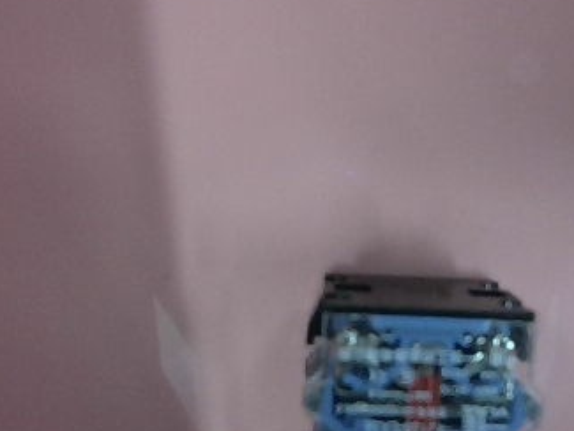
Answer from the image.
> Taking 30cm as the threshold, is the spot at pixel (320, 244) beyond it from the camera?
no
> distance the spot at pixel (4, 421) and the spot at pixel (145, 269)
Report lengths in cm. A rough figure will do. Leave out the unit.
4
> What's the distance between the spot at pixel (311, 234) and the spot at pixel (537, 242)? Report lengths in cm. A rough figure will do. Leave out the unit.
4
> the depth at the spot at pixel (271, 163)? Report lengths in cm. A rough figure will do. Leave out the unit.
15
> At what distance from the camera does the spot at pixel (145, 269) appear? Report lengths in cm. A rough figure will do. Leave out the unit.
15
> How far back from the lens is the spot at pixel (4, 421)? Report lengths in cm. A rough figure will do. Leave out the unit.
16
